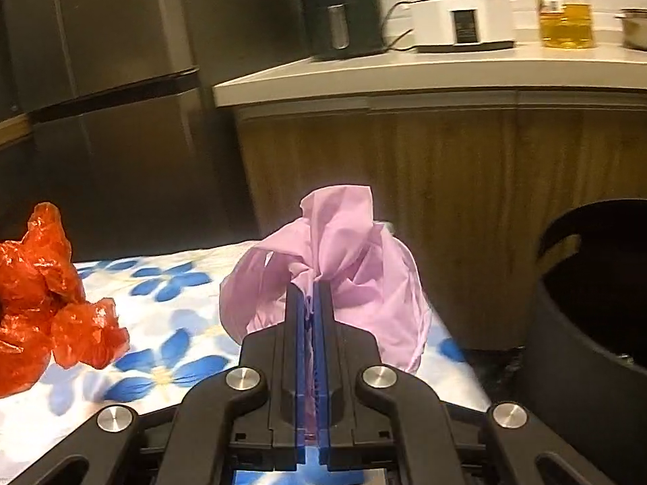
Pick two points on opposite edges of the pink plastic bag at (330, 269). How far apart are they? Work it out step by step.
Physical size ≈ 6.2 cm
Edge pixels: (242, 255), (421, 284)
Size in the image = √((421 - 242)² + (284 - 255)²) = 181 px
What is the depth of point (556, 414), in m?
0.20
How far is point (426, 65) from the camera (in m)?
0.73
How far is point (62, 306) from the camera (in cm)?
17.1
